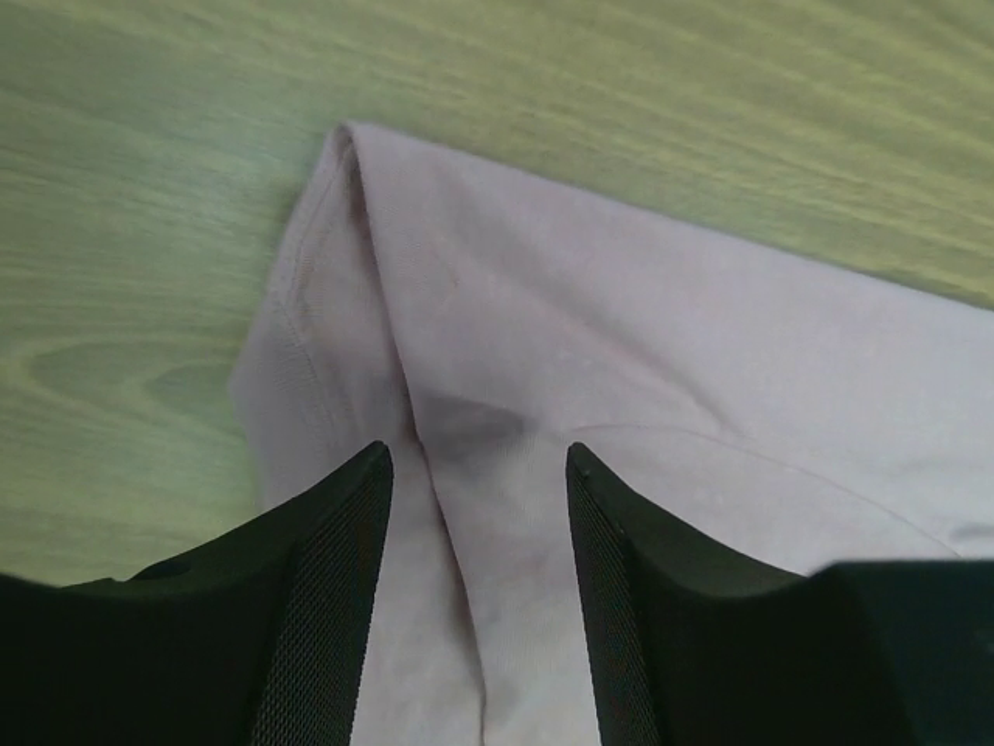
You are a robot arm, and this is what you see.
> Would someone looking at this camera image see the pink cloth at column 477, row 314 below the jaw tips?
no
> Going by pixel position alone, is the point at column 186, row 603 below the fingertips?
yes
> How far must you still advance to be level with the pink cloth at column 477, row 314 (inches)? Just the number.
1.6
